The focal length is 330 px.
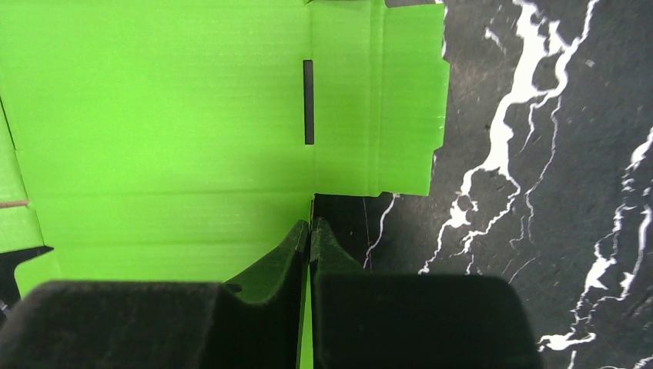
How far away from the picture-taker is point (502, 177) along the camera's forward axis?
0.456 feet

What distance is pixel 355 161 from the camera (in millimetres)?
145

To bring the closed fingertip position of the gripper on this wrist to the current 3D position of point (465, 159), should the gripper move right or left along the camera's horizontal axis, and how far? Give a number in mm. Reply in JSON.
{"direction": "right", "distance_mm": 66}

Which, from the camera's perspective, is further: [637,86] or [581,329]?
[581,329]

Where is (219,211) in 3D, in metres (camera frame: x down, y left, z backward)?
(0.011, 0.050, -0.153)

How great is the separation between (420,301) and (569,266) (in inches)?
5.99

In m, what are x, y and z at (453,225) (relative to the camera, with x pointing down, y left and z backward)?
(0.017, -0.056, -0.148)

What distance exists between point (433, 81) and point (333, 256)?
0.081 metres

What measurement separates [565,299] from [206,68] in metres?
0.187

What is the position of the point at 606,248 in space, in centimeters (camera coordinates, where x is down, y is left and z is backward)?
(2.6, -11.9, -14.1)

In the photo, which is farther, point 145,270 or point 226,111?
point 145,270

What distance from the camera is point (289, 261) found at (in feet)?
0.304

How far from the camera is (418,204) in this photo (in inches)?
5.83

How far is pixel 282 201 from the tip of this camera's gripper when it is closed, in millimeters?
17

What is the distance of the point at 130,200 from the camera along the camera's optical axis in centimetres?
15.0

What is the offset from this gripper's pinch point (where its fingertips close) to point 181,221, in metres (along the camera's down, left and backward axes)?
(-0.002, 0.060, -0.005)

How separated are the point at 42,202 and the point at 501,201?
0.203m

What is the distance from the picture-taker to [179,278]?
0.534ft

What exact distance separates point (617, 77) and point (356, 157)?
0.331 feet

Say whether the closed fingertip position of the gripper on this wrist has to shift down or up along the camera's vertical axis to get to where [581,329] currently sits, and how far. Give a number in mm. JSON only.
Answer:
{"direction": "down", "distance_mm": 48}

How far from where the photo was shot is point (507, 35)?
12.3 cm

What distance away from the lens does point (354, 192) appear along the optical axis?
5.88 inches

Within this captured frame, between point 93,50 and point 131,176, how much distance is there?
5.3 centimetres

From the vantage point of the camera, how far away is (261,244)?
6.23 inches

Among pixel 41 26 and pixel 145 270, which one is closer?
pixel 41 26
